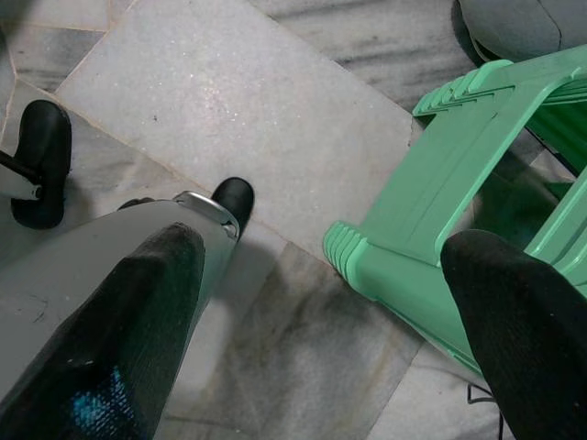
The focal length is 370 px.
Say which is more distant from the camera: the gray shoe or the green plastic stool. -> gray shoe
